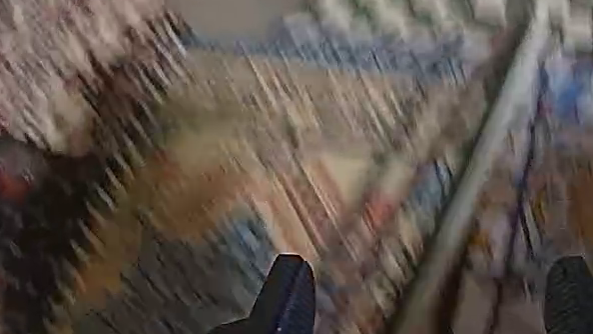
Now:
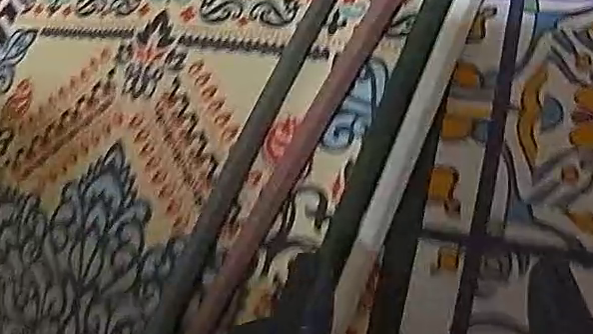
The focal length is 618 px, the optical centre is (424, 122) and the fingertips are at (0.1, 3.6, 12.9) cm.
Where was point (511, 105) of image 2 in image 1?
[528, 192]
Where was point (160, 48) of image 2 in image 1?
[286, 144]
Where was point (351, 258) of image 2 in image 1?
[422, 286]
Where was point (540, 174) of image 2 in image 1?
[544, 234]
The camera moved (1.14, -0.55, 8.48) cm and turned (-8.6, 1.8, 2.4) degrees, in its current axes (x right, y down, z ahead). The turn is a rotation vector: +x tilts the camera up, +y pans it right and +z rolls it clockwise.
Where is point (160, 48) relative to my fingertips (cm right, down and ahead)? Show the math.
Same point in image 1: (286, 144)
Lens distortion: too large to triangulate
Depth ≈ 17.1 cm
Right of the camera ≈ -7.8 cm
Down from the camera ≈ -2.2 cm
Offset = (right, down, depth) - fingertips = (-7.8, -2.2, 17.1) - (0.1, 3.6, 12.9) = (-7.9, -5.8, 4.2) cm
Between the fingers? no
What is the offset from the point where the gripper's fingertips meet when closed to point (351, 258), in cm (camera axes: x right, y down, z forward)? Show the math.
Same point in image 1: (422, 286)
Lens distortion: small
With the camera's turn undone = (422, 286) rotated by (8.6, -1.8, -2.4) degrees = (408, 190)
Parallax in y = 190 - 258 = -68 px
Pixels from centre = 190 - 122 = 68 px
Depth = (focal length * move down - pixels from centre * move ahead) / parallax = (618 * (-0.55) - 68 * 8.48) / (-68) = (-339.9 - 576.64) / (-68) = -916.54 / (-68) = 13.5 cm
Right of the camera = (x - centre x) * depth / focal length = (351 - 424) * 13.5 / 618 = -1.6 cm
Down from the camera = (y - centre y) * depth / focal length = (258 - 122) * 13.5 / 618 = 3.0 cm
Offset = (right, down, depth) - fingertips = (-1.6, 3.0, 13.5) - (0.1, 3.6, 12.9) = (-1.7, -0.6, 0.6) cm
Between the fingers? maybe
